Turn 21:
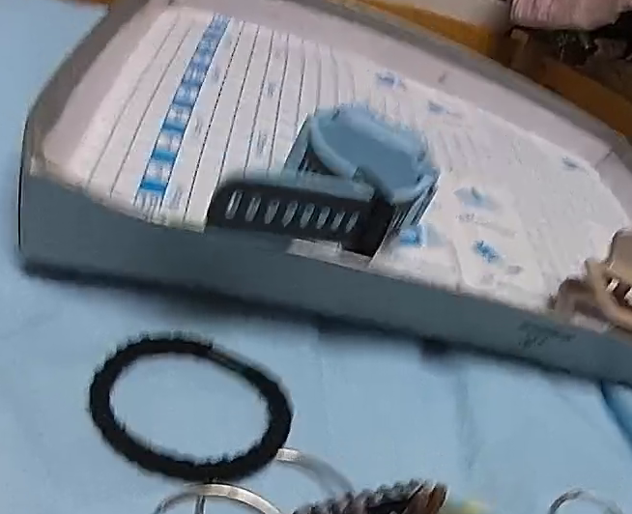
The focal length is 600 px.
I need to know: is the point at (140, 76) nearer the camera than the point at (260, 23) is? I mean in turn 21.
yes

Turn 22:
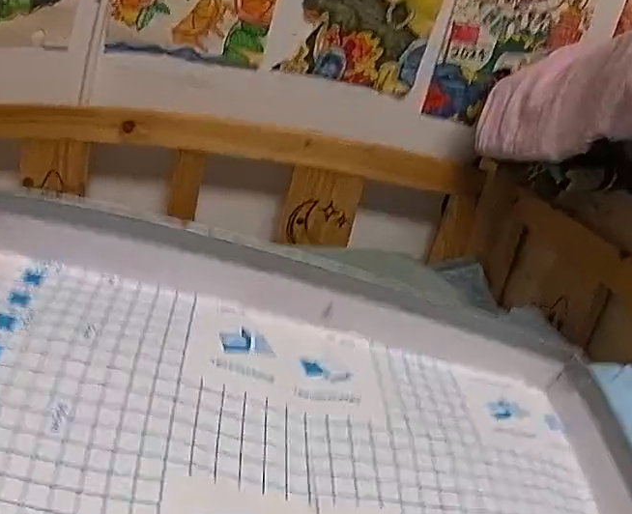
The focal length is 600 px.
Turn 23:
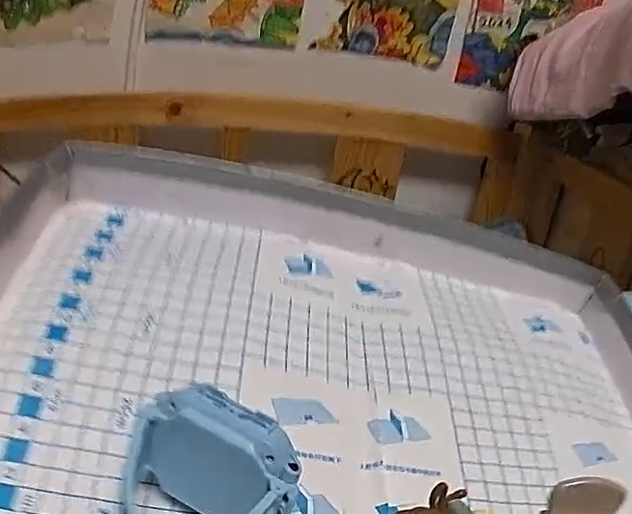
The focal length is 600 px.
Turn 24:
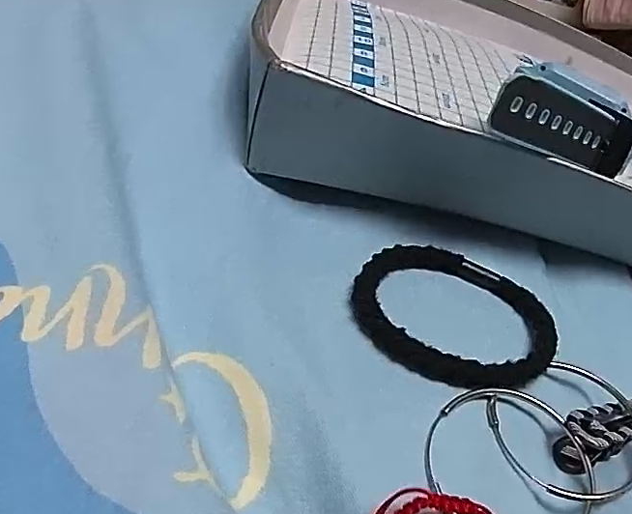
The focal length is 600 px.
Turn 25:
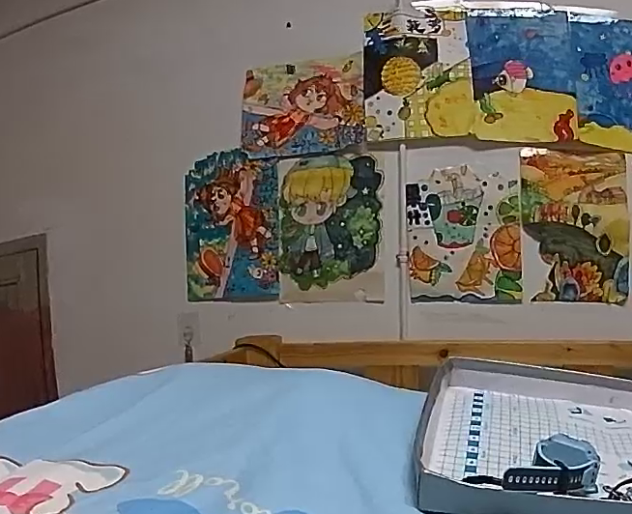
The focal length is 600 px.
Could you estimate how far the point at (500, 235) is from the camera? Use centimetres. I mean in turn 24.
The point at (500, 235) sits about 19.6 centimeters away.

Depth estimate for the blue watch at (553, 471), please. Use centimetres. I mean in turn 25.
38.2 centimeters from the camera.

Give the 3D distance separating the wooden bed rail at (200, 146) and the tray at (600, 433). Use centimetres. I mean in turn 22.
Looks like 77.4 centimeters.

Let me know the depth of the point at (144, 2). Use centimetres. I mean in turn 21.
Roughly 29.5 centimeters.

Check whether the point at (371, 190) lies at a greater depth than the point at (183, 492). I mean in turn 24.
yes

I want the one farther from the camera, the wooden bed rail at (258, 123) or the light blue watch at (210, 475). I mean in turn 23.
It's the wooden bed rail.

